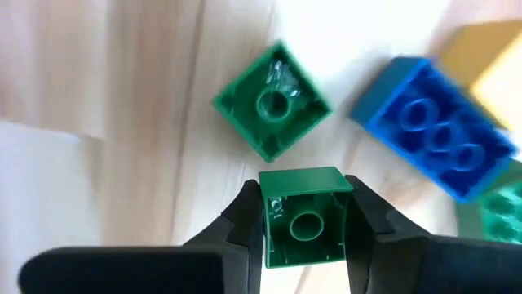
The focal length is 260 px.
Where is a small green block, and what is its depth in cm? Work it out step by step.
Pixel: (304, 220)
Edges: (305, 169), (311, 263)
Span in pixels = sqrt((311 - 305)**2 + (263 - 169)**2) = 94 px
Physical span ~ 3.3 cm
Depth = focal length * physical span / span in pixels = 260 * 3.3 / 94 = 9.1 cm
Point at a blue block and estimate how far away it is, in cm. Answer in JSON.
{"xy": [437, 140], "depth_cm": 10.7}
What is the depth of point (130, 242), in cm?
13.4
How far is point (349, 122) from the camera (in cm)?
12.2
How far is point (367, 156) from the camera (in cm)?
13.0
